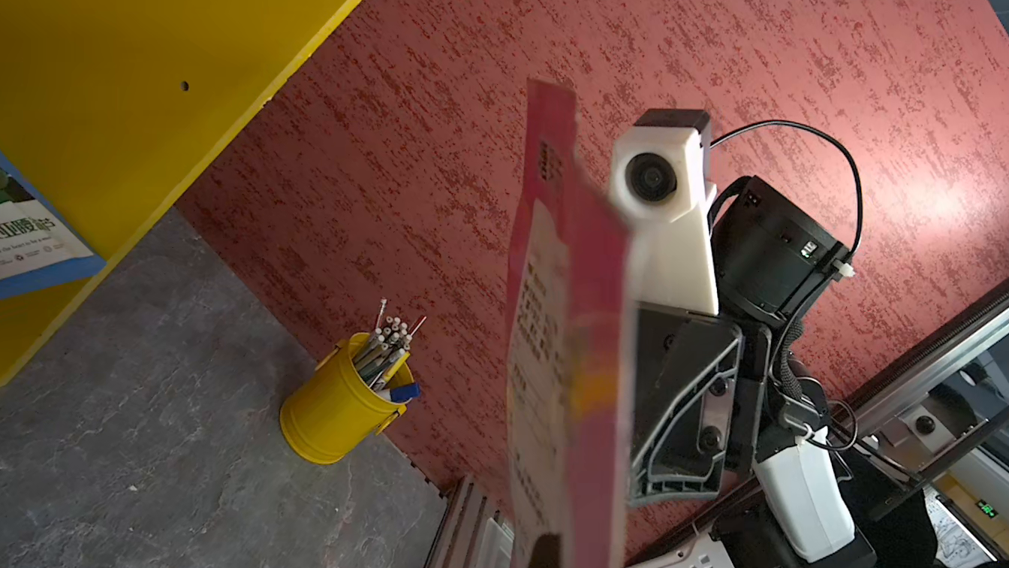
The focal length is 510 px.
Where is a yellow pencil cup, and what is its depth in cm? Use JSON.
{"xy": [332, 412], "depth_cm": 55.0}
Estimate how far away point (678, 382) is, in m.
0.186
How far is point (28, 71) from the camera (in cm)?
32.8
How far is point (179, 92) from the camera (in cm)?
32.7
